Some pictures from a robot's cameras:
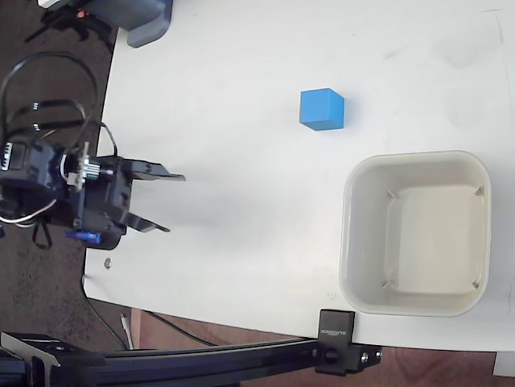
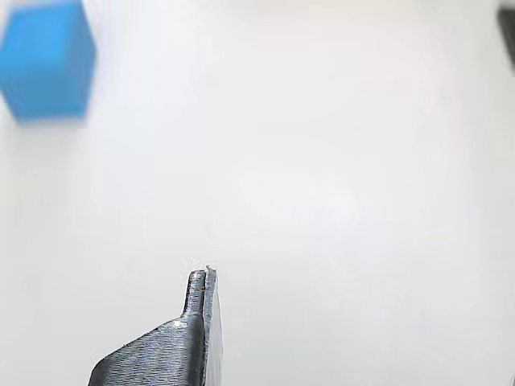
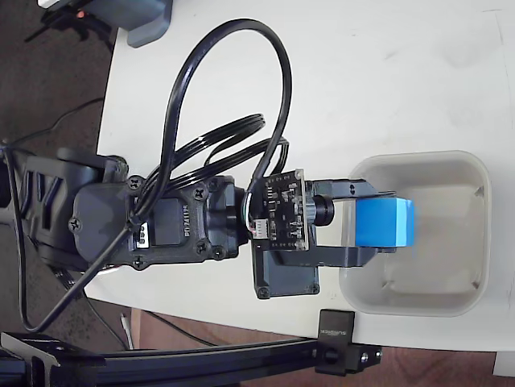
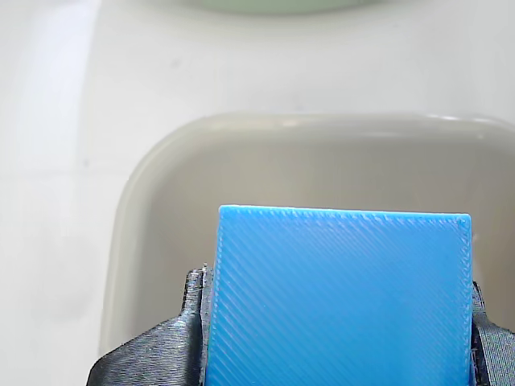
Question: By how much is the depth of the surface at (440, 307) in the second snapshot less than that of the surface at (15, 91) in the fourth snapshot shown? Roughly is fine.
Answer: 4 centimeters

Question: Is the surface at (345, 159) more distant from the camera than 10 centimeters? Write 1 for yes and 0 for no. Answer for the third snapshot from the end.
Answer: 1

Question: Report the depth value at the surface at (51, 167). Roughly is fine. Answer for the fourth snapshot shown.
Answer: 27 centimeters

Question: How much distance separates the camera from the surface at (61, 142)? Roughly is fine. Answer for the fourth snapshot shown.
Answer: 27 centimeters

